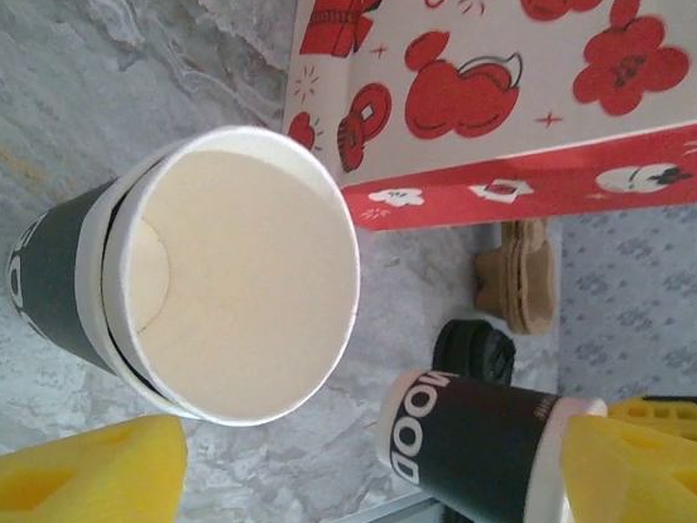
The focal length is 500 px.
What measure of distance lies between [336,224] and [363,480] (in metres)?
0.275

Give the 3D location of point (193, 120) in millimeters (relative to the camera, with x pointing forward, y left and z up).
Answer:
(276, 86, 78)

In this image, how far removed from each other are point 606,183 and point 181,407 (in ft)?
0.714

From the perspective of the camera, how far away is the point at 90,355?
0.152 meters

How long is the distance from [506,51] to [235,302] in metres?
0.166

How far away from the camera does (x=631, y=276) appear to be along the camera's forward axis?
2.571 feet

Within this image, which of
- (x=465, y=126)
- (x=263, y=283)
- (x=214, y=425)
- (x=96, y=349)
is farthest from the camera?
(x=214, y=425)

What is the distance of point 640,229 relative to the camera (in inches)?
30.98

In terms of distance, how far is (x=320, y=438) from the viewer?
349 millimetres

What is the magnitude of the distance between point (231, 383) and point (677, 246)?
805mm

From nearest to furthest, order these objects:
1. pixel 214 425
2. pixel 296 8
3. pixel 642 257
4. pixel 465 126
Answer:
pixel 465 126, pixel 214 425, pixel 296 8, pixel 642 257

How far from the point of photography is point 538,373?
0.693m

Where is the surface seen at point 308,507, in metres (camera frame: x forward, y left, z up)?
(0.340, 0.027, -0.168)

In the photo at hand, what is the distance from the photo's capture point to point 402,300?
0.431 meters

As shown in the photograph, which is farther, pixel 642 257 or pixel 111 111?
pixel 642 257

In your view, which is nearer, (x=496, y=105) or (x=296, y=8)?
(x=496, y=105)

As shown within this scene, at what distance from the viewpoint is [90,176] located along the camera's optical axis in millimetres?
233

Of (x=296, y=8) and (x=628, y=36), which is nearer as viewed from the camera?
(x=628, y=36)

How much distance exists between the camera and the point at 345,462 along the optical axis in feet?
1.210

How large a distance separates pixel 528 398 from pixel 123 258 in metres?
0.213

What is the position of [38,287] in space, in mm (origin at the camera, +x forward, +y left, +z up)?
(166, 102, -9)

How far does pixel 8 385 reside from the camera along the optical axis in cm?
20.7

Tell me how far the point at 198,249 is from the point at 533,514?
19.2 centimetres
